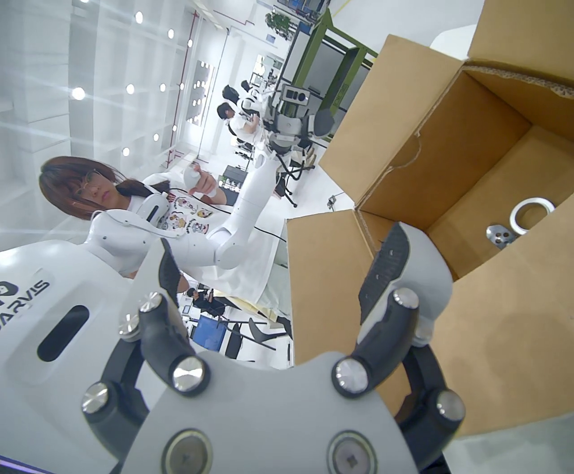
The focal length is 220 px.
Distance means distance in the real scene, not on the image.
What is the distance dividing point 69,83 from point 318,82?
4.409m

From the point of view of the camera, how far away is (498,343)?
141mm

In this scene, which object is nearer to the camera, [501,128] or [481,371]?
[481,371]

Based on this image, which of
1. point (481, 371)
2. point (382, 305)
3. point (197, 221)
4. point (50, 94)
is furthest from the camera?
point (50, 94)

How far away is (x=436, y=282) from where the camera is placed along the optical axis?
2.85 inches

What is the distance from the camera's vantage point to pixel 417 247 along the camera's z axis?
0.080m

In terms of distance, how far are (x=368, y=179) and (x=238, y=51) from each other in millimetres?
6875

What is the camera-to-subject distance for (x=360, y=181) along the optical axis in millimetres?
358

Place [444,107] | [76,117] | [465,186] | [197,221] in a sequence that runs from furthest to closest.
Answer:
1. [76,117]
2. [197,221]
3. [465,186]
4. [444,107]

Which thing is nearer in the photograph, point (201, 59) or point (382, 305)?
point (382, 305)

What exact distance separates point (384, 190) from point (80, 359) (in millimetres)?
464

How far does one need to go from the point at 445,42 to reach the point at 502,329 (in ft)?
2.033

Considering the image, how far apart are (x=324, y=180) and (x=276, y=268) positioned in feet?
6.417

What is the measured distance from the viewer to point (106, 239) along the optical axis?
0.407m

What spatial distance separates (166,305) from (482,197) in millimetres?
431

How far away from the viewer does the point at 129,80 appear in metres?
4.446

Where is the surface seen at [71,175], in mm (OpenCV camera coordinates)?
(-607, -156, 606)

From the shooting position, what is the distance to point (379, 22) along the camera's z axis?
216.3 centimetres

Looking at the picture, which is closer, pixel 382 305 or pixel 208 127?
pixel 382 305

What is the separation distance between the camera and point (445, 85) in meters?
0.242

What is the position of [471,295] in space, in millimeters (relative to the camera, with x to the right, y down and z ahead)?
(176, 60, 180)

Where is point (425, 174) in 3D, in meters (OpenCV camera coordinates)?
(0.231, -0.084, 0.319)

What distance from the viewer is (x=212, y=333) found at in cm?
233.0
